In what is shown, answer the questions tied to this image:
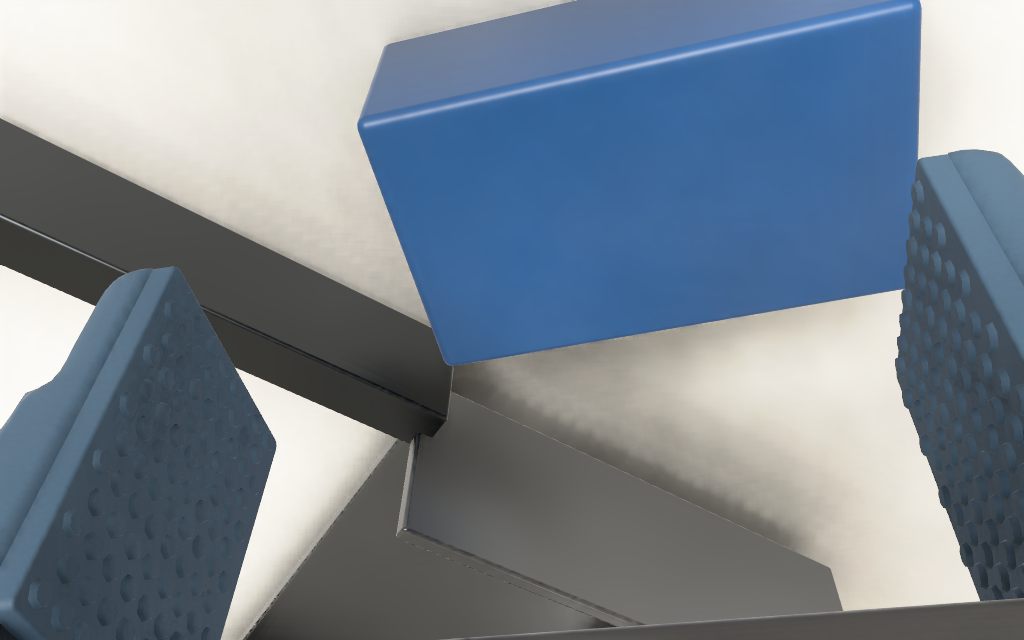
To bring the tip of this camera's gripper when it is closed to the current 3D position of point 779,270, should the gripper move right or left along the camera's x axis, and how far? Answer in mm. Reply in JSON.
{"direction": "right", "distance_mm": 43}

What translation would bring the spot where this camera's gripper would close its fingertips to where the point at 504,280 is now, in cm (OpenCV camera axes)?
(-0.7, -0.7, 4.0)

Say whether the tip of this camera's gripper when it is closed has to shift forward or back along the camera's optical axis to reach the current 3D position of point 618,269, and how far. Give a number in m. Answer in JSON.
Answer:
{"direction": "forward", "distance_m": 0.038}

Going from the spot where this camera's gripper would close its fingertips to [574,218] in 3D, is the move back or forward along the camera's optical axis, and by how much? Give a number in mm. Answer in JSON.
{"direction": "forward", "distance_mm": 32}

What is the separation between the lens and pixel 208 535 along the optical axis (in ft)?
0.41

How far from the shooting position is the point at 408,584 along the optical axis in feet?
0.88

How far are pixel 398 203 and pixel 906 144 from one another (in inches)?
3.35

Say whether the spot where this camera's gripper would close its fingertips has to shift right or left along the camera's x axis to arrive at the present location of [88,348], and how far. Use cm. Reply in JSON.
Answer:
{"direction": "left", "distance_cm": 5.7}

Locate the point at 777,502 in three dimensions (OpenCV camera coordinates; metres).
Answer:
(0.073, 0.050, 0.258)

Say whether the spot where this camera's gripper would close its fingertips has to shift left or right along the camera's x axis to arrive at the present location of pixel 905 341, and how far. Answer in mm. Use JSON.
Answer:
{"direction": "right", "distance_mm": 48}

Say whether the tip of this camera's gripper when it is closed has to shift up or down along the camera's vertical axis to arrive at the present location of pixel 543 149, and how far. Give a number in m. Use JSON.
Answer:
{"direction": "up", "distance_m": 0.028}

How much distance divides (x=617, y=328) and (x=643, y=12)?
57 millimetres

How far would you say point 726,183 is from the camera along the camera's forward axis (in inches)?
6.22

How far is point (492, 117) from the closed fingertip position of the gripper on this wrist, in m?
0.04

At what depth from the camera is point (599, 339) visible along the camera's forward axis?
0.18 metres

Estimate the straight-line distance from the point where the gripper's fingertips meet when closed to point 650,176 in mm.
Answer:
40

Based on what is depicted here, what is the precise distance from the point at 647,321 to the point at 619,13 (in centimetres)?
5.6

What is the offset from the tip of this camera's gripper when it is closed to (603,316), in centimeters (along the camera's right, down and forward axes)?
(1.2, -0.1, 4.5)

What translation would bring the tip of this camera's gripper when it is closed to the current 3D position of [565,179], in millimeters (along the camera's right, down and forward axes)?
(4, -24, 27)

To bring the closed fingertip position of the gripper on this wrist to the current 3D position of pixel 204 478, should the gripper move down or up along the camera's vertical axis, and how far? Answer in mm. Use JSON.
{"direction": "down", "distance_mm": 21}
